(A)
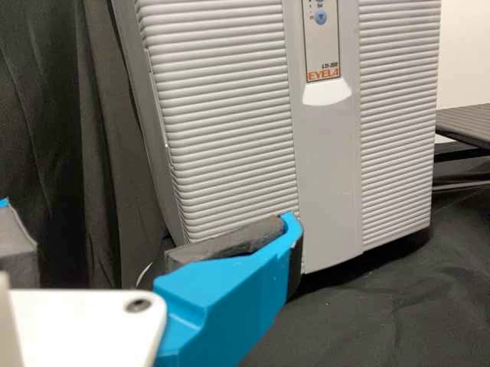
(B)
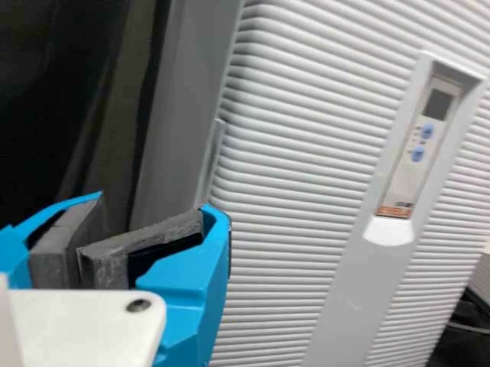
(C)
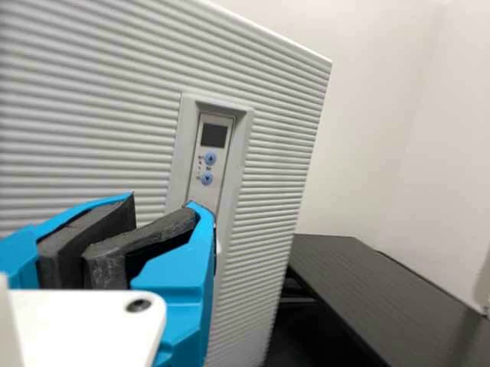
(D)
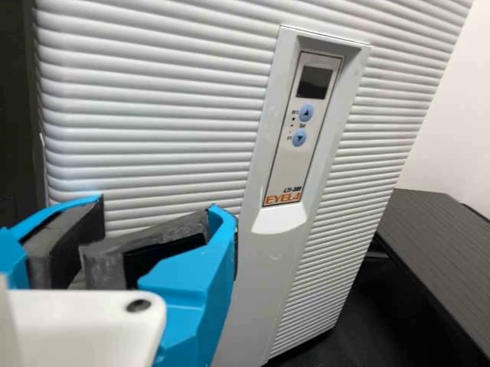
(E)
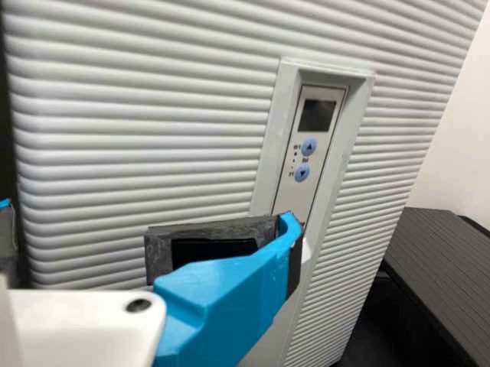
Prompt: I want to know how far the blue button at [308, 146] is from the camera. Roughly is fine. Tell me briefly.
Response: That's 0.22 m.

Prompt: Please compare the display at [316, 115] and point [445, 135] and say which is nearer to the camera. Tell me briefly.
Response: The display at [316, 115] is closer to the camera.

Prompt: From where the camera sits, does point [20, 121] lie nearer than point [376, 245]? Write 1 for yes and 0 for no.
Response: 1

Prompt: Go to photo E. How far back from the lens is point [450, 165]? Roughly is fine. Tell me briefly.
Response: 0.75 m from the camera.

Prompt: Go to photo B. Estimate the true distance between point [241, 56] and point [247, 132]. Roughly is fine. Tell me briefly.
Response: About 0.05 m, straight-line.

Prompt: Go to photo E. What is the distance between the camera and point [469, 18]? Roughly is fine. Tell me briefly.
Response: That's 0.25 m.

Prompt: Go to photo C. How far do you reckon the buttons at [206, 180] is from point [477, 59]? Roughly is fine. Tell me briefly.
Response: It's about 0.83 m.

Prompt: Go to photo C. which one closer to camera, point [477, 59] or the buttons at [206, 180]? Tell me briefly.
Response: The buttons at [206, 180] is nearer.

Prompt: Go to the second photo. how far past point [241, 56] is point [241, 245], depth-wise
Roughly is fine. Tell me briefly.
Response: Around 0.04 m deeper.

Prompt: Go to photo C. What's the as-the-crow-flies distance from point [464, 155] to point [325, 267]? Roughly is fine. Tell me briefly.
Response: Approximately 0.54 m.

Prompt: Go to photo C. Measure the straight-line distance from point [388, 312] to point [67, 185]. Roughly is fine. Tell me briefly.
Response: They're about 0.40 m apart.

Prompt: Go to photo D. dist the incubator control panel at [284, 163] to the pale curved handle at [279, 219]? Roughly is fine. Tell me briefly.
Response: Just about 0.05 m.

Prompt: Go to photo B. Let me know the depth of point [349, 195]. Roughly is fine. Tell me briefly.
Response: The camera is 0.26 m from point [349, 195].

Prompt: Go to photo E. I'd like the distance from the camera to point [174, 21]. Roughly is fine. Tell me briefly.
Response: About 0.15 m.

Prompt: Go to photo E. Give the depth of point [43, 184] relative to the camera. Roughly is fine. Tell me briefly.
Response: Approximately 0.15 m.

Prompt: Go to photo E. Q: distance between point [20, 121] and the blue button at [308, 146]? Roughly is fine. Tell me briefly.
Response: Around 0.16 m, point to point.

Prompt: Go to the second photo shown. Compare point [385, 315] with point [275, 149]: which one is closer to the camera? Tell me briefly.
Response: Point [275, 149] is closer to the camera.

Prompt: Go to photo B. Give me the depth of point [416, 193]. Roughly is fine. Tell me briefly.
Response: Point [416, 193] sits about 0.29 m away.

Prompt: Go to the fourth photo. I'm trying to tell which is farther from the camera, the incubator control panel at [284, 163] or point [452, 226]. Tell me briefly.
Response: Point [452, 226], I'd say.

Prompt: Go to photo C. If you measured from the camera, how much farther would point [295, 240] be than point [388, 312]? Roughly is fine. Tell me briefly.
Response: Around 0.19 m, I think.

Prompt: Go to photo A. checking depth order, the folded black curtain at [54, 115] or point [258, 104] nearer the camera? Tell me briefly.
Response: Closer: point [258, 104]

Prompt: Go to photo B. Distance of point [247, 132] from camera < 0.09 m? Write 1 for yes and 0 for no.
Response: 0

